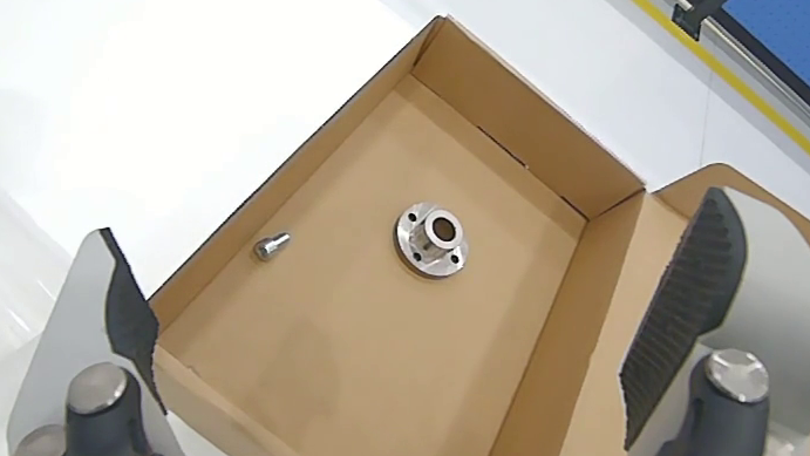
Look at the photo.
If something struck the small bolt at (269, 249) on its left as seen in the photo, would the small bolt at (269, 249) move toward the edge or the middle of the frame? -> the middle
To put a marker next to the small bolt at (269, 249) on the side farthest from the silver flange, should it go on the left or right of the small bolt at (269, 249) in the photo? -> left
